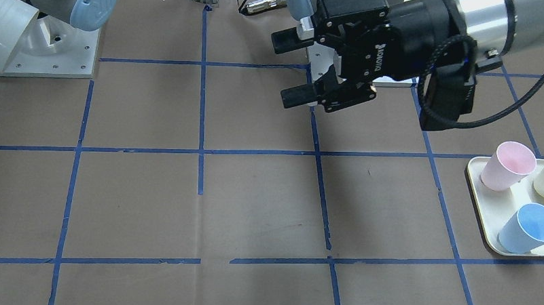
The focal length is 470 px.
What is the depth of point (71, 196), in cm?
90.6
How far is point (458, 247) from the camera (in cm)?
88.8
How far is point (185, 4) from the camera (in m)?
1.175
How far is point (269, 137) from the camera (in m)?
0.995
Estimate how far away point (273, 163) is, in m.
0.963
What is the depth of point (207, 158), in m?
0.959
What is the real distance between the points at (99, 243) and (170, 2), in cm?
65.4
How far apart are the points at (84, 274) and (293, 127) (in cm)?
51.3
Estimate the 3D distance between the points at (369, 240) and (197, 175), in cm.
35.3
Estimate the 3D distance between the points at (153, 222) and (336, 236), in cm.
34.5
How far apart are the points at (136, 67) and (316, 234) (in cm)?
55.7
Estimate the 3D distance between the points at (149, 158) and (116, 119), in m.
0.125
